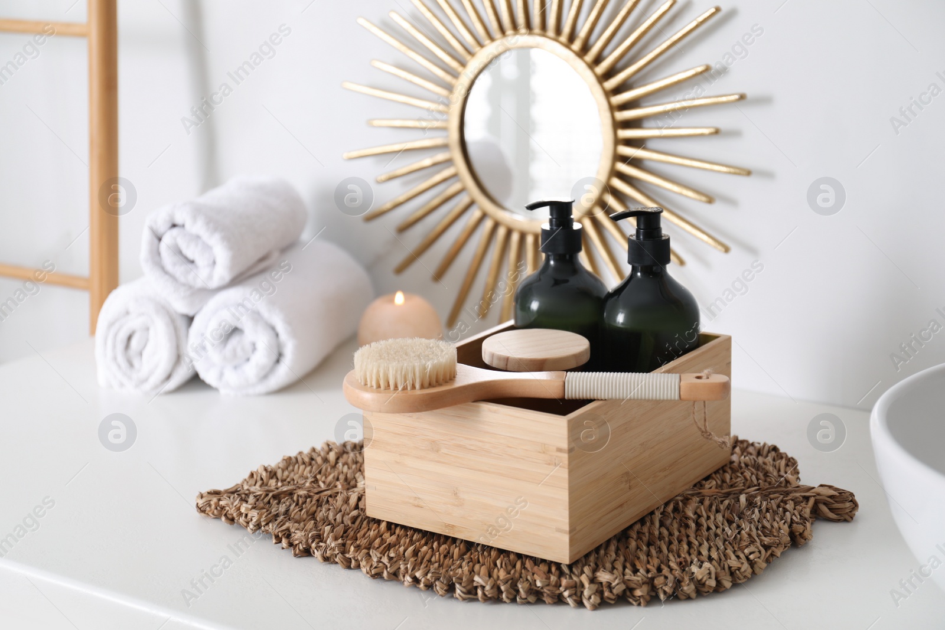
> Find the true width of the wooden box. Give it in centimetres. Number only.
15.7
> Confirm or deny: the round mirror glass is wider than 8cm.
Yes
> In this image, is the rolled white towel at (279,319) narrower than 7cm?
No
